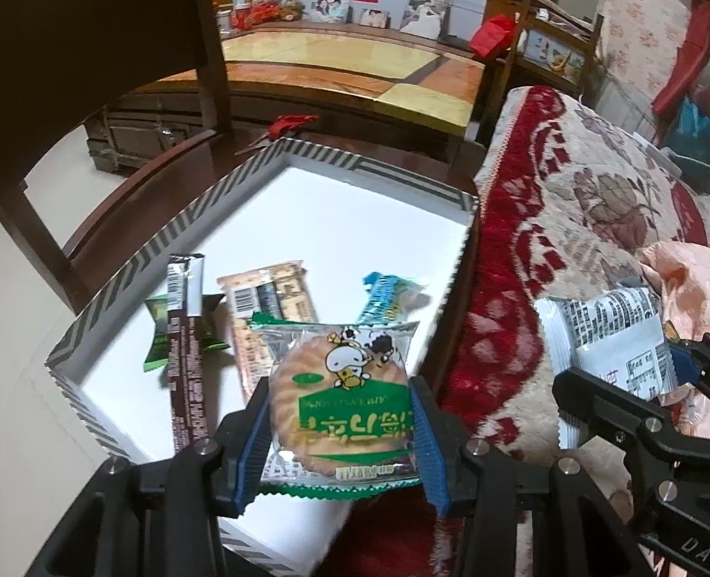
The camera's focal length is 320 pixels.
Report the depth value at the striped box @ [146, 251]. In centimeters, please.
21.5
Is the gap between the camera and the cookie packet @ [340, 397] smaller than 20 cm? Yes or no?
yes
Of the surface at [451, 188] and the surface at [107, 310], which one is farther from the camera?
surface at [451, 188]
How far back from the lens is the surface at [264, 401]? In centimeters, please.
9.6
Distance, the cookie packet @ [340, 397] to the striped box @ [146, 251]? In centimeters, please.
20.9
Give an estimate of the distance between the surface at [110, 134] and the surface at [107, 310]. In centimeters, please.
114.0
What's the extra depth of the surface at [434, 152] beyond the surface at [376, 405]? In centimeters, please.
43.4
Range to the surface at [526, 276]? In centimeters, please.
29.7
